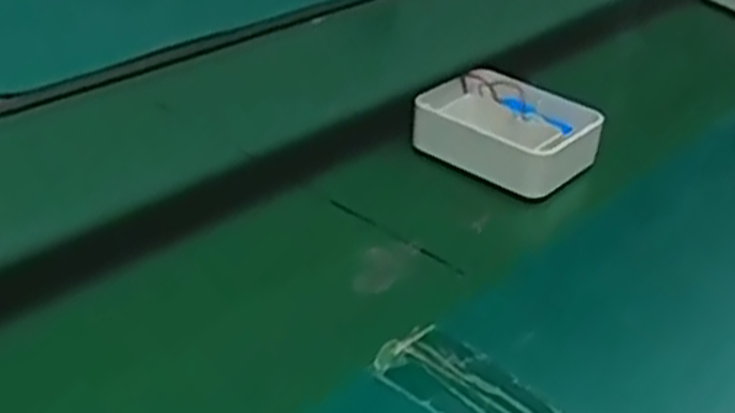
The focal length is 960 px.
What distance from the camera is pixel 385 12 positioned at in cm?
142.6

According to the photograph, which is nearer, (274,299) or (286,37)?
(274,299)

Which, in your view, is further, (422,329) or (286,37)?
(286,37)

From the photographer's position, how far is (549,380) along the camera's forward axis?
0.536 m

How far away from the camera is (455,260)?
630mm

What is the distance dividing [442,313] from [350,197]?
0.149m

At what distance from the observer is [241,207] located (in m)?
0.690

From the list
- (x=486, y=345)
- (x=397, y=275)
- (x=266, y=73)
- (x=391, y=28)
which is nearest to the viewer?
(x=486, y=345)

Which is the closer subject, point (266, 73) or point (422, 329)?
point (422, 329)

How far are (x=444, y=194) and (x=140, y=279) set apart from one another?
8.89 inches

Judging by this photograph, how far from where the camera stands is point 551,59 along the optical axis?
4.859 ft

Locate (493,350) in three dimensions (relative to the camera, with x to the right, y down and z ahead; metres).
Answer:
(0.073, 0.083, 0.545)

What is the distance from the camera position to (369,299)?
1.963 ft

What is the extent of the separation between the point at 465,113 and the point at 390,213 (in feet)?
0.432

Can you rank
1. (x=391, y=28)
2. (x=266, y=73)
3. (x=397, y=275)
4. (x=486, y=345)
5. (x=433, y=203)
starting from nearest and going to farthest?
(x=486, y=345), (x=397, y=275), (x=433, y=203), (x=266, y=73), (x=391, y=28)

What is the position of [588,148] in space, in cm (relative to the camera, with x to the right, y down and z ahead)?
(16.6, -4.4, 71.2)

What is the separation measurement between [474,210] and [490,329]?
0.441 ft

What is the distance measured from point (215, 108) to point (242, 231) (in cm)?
14.2

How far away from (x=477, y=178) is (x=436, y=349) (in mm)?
216

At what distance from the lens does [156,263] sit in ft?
2.014

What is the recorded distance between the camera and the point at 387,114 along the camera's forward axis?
764 millimetres

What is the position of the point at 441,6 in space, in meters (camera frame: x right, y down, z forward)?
(0.109, -0.292, 1.417)

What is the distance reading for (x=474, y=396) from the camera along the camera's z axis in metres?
0.514
